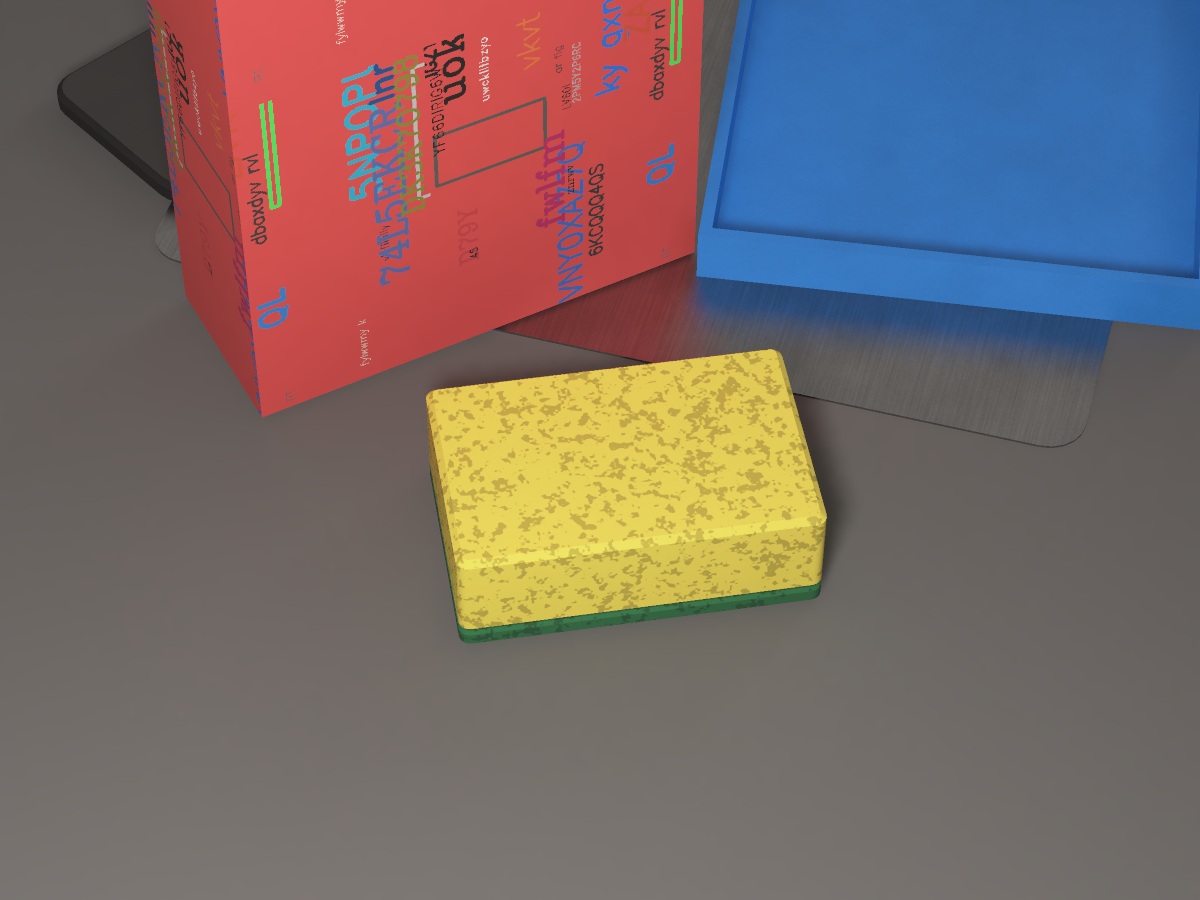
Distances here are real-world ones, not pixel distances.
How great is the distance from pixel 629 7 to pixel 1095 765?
0.265 meters

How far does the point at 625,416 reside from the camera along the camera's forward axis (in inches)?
38.81

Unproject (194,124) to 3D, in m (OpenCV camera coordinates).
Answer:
(-0.121, -0.097, 0.976)

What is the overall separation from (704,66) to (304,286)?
8.24 inches

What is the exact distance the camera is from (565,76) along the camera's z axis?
0.994 meters

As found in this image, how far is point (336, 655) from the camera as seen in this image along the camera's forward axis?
0.973 meters

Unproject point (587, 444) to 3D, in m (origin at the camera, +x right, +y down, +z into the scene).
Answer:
(-0.004, -0.002, 0.978)

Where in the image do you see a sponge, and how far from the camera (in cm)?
(624, 495), 96.5 cm

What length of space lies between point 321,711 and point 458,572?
0.058 metres

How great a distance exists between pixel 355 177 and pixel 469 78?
0.045m

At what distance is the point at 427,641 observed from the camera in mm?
977

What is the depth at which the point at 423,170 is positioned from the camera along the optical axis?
0.992 meters

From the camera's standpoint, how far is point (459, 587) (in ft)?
3.138

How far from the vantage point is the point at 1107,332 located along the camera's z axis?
1061 millimetres

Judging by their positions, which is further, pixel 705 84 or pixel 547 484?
pixel 705 84

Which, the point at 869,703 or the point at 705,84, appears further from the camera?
the point at 705,84

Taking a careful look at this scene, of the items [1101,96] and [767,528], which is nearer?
[767,528]

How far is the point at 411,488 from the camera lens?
1.017 metres
